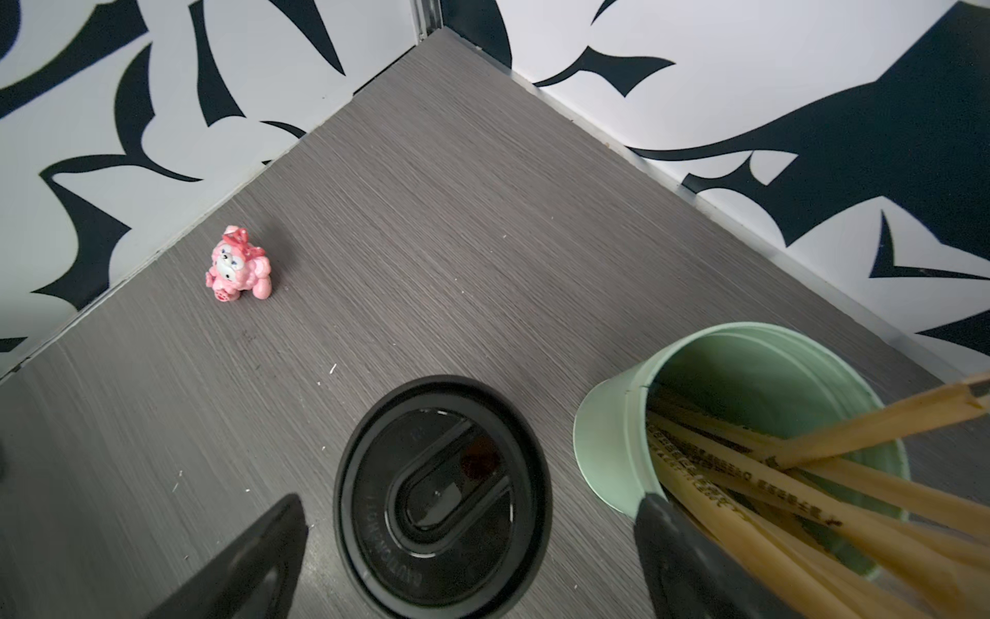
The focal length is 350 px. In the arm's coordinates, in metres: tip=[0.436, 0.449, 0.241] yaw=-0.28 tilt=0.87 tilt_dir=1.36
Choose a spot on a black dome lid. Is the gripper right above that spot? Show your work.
Black dome lid: at (442, 496)
Going straight down, the gripper lands at: (486, 499)
Offset right in the picture ≈ -0.017 m
Offset up in the picture ≈ 0.000 m
Picture right, in the arm's axes = (cos(yaw), sin(yaw)) = (cos(-0.28), sin(-0.28)) = (0.961, -0.276)
Picture up, in the arm's axes = (-sin(yaw), cos(yaw)) = (0.276, 0.961)
Move = offset right · picture right + offset up · picture up = -0.017 · (0.961, -0.276) + 0.000 · (0.276, 0.961) = (-0.016, 0.005) m
Target = tip + move = (0.436, 0.449) + (-0.016, 0.005) = (0.420, 0.454) m
Length of the move = √((-0.016)² + 0.005²) = 0.017 m
Lined up (within 0.02 m)? 0.017 < 0.02, so yes
